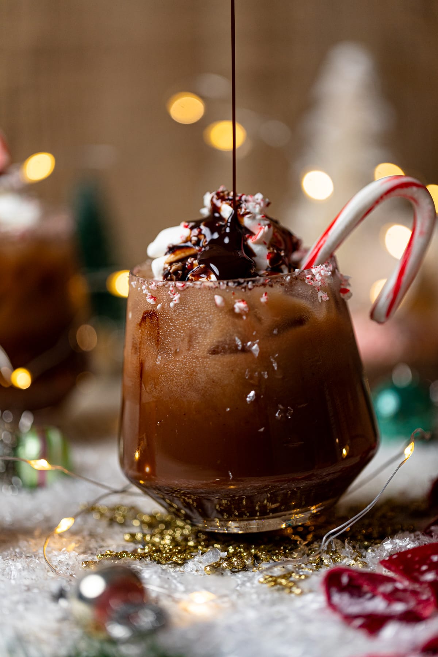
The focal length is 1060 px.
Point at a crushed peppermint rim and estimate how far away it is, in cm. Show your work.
Pixel: (244, 284)
Edge pixels: (131, 285), (348, 282)
Size in pixels = √((348 − 131)² + (285 − 282)²) = 217 px
Real size ≈ 7.6 cm
Depth = focal length × real size ÷ size in pixels = 1060 × 7.6 ÷ 217 = 37.1 cm
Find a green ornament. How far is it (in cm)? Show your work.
Pixel: (41, 449)
Edge pixels: (30, 487), (50, 426)
Size in pixels = √((50 − 30)² + (487 − 426)²) = 64 px
Real size ≈ 2.9 cm
Depth = focal length × real size ÷ size in pixels = 1060 × 2.9 ÷ 64 = 48.0 cm
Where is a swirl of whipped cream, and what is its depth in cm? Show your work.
Pixel: (225, 241)
Edge pixels: (147, 252), (291, 233)
Size in pixels = √((291 − 147)² + (252 − 233)²) = 145 px
Real size ≈ 5.3 cm
Depth = focal length × real size ÷ size in pixels = 1060 × 5.3 ÷ 145 = 38.7 cm
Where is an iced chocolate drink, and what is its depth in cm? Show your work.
Pixel: (241, 376)
Edge pixels: (215, 195), (262, 529)
Size in pixels = √((262 − 215)² + (529 − 195)²) = 337 px
Real size ≈ 11.8 cm
Depth = focal length × real size ÷ size in pixels = 1060 × 11.8 ÷ 337 = 37.1 cm
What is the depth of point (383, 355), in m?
0.59
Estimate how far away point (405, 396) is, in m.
0.52
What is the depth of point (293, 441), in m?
0.37
